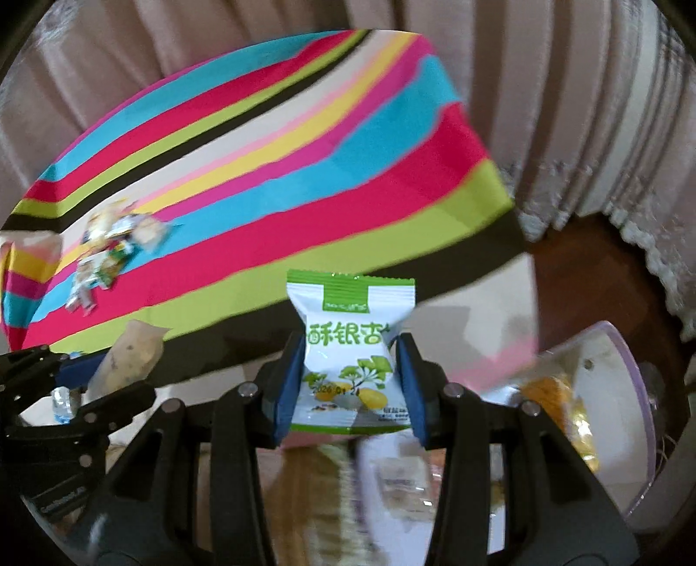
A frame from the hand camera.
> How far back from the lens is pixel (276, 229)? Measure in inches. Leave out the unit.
10.0
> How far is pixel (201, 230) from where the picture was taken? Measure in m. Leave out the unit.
0.268
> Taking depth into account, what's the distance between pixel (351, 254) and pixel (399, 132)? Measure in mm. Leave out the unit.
143
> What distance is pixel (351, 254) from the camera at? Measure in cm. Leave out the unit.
22.7
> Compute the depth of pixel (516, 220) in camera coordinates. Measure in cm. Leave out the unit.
19.4
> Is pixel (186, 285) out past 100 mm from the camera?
yes
